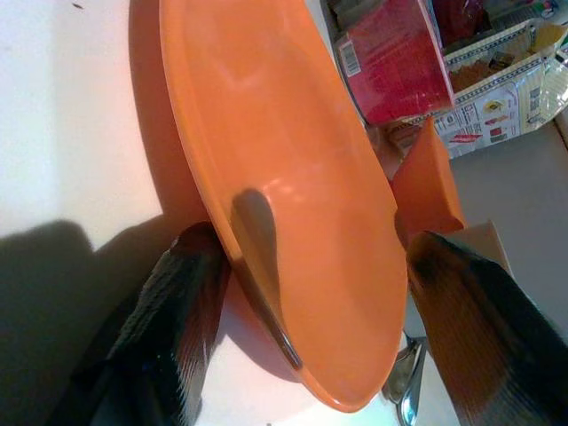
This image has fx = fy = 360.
- Please determine whether the spot at (181, 78) is closer to the camera than the spot at (330, 125). (yes/no)
- yes
- Can you tell me whether the spot at (383, 238) or the spot at (116, 268) is closer to the camera?
- the spot at (116, 268)
- is the spot at (134, 34) more distant from the lens than the spot at (493, 349)
(yes/no)
- yes
